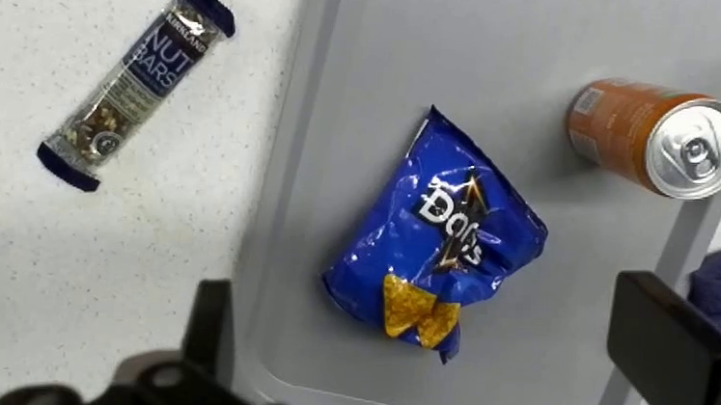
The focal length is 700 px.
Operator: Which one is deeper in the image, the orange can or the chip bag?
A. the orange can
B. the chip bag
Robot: B
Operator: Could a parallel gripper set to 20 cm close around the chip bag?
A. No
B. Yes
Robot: B
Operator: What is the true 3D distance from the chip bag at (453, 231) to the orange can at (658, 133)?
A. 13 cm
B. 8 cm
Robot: A
